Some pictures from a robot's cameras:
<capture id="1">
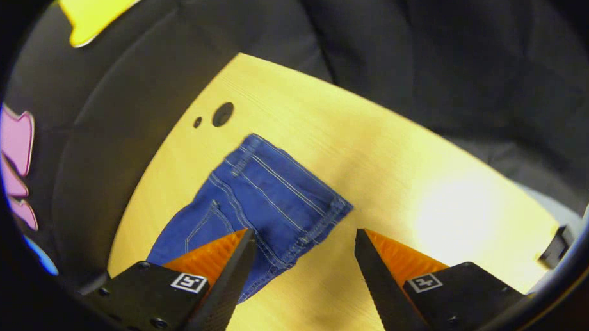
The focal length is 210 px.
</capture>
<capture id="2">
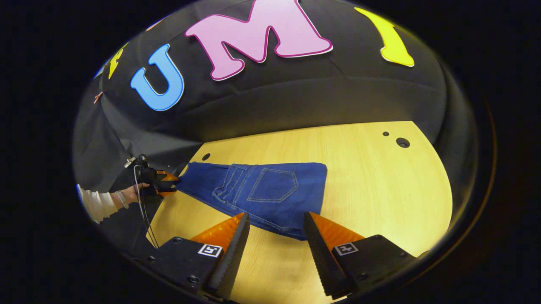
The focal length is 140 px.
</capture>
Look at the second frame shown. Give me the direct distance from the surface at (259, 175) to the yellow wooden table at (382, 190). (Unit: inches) 14.3 inches
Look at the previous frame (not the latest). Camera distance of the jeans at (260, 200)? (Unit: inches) 9.5 inches
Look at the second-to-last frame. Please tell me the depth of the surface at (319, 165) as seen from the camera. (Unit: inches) 9.2 inches
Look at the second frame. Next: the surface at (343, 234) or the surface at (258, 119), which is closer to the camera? the surface at (343, 234)
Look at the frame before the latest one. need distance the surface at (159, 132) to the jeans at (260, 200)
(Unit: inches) 13.3 inches
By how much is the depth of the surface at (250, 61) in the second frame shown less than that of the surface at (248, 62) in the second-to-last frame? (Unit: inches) 2.9 inches
